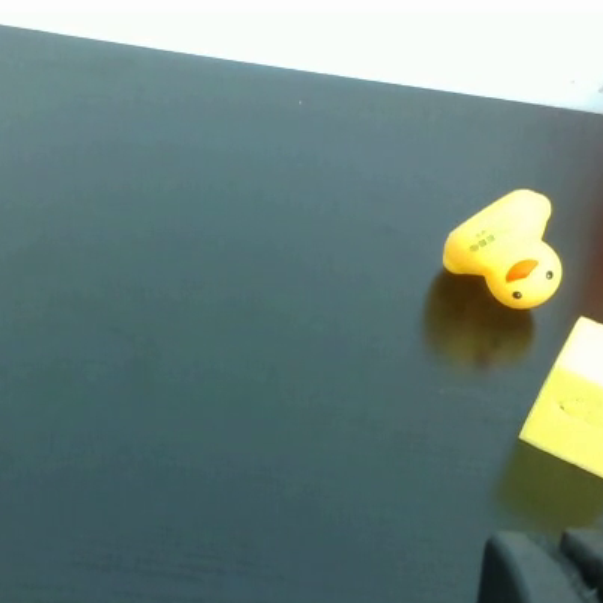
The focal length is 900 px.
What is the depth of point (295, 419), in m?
0.330
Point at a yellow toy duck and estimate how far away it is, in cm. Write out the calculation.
Location: (497, 246)
Edge pixels: (472, 218), (561, 273)
Apparent span = √((561 - 472)² + (273 - 218)²) = 105 px
Actual span ≈ 4.4 cm
Depth = focal length · actual span / apparent span = 900 · 4.4 / 105 = 37.7 cm
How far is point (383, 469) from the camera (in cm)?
31.7
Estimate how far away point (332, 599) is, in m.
0.271
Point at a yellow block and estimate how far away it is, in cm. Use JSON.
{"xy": [597, 410], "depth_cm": 31.7}
